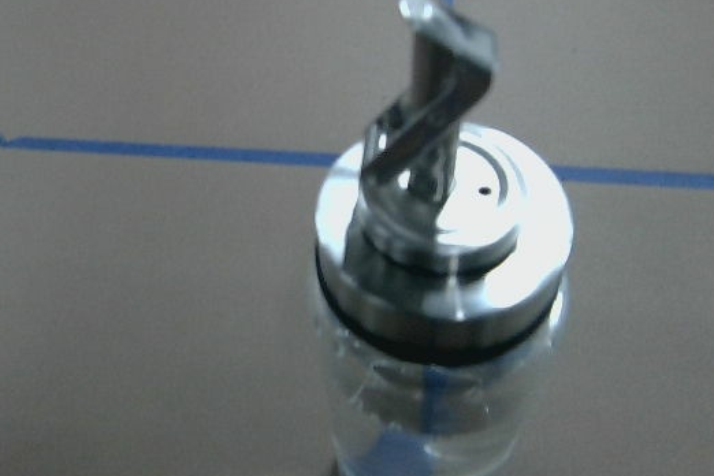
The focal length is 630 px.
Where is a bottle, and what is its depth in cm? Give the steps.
Position in the image: (446, 220)
Opposite edges: (317, 256), (564, 268)
Size in pixels = √((564 - 317)² + (268 - 256)²) = 247 px
True size ≈ 4.7 cm
Distance from the camera = focal length × true size / size in pixels = 630 × 4.7 / 247 = 12.0 cm
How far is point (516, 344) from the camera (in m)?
0.123
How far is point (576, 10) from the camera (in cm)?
41.7
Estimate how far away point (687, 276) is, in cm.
29.3
